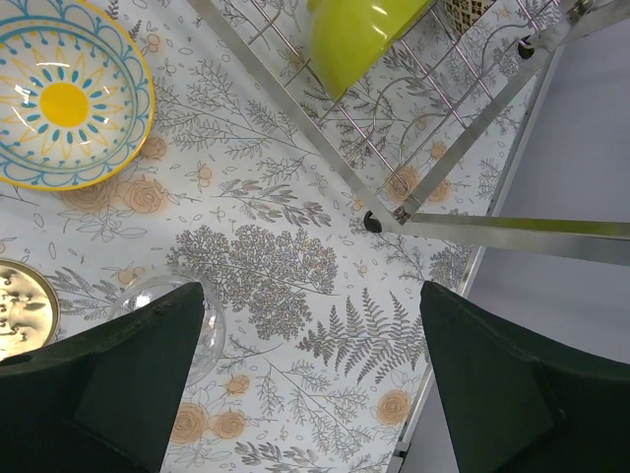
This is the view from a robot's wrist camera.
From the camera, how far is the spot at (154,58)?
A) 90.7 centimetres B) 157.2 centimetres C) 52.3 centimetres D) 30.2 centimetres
D
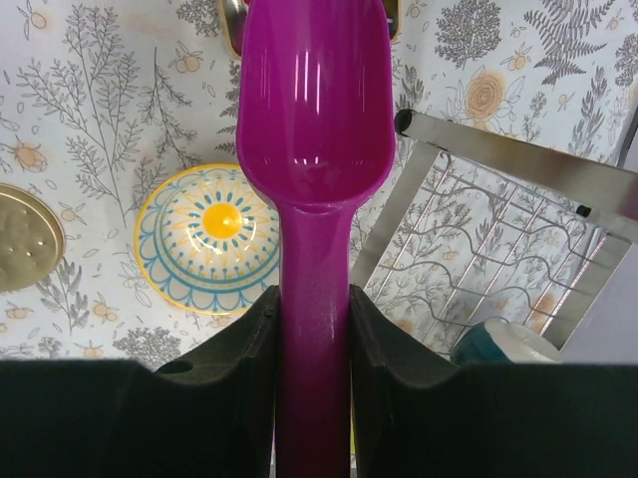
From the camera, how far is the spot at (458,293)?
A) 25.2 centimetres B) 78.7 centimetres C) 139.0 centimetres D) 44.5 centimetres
D
